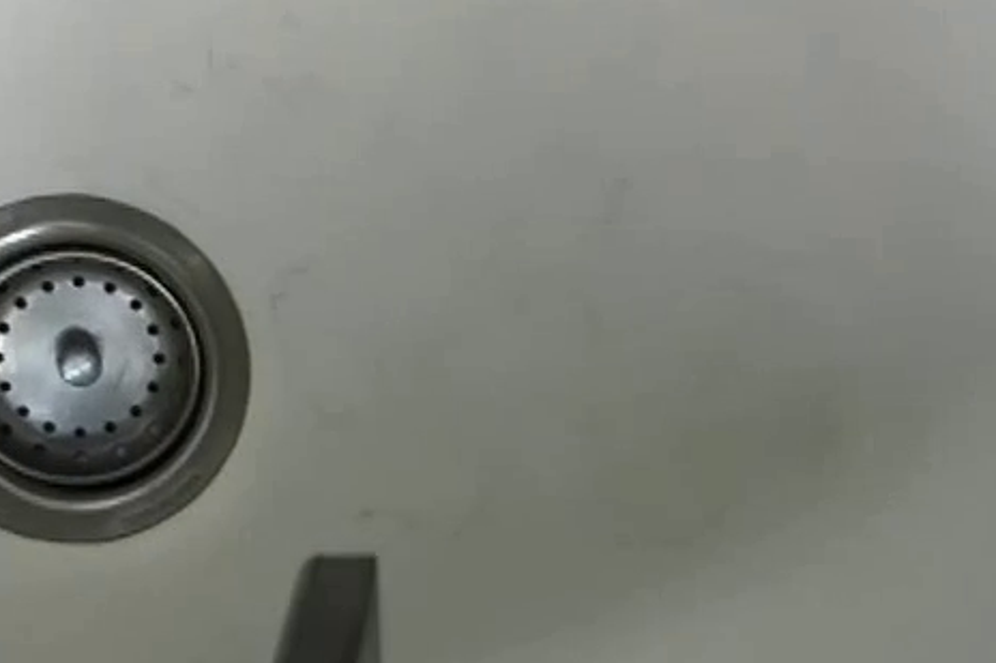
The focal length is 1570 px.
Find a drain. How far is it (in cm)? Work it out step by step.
Location: (71, 340)
Endpoints: (71, 196), (71, 539)
Apparent size = 539 - 196 = 343 px
Real size ~ 11.3 cm
Depth = focal length * real size / apparent size = 1570 * 11.3 / 343 = 51.7 cm
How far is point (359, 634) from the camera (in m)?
0.14
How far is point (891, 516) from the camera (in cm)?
50.8
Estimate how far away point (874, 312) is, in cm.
51.0
